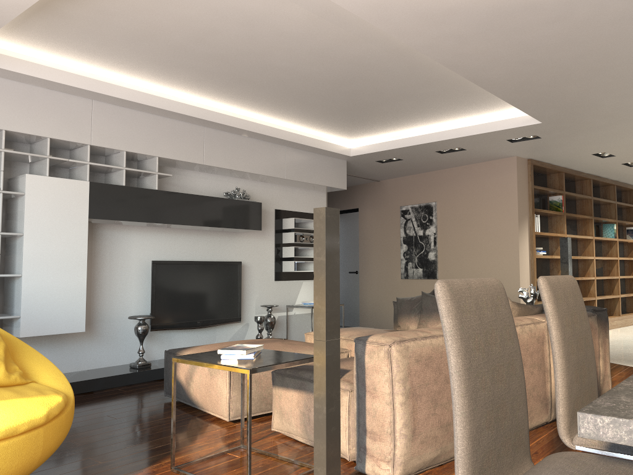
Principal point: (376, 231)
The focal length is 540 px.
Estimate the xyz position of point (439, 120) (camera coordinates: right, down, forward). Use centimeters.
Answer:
(73, -127, 621)

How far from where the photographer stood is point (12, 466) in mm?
2204

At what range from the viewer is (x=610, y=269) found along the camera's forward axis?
30.7 feet

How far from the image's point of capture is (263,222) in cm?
671

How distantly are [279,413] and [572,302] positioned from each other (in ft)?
6.37

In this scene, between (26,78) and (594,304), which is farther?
(594,304)

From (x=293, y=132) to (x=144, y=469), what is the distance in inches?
177

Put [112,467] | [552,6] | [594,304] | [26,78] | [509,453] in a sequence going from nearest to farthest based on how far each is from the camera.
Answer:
[509,453]
[112,467]
[552,6]
[26,78]
[594,304]

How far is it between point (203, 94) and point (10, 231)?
202cm

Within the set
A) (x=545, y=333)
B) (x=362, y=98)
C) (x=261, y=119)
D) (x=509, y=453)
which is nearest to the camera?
(x=509, y=453)

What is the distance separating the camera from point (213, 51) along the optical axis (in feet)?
13.7

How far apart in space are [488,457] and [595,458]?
1.04 feet

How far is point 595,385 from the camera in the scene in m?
2.09

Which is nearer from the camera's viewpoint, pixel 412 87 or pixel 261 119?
pixel 412 87

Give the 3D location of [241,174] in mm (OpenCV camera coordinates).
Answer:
(-1531, -658, 6174)

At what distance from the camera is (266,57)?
4320mm

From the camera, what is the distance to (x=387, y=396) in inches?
101

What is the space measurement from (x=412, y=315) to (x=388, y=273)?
12.8 feet

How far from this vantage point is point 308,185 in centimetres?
706

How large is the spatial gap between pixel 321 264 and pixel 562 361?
1.07 meters

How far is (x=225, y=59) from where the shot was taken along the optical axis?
4.36 metres

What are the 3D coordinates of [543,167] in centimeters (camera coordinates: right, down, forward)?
(235, -91, 766)

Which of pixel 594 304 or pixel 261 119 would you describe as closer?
pixel 261 119
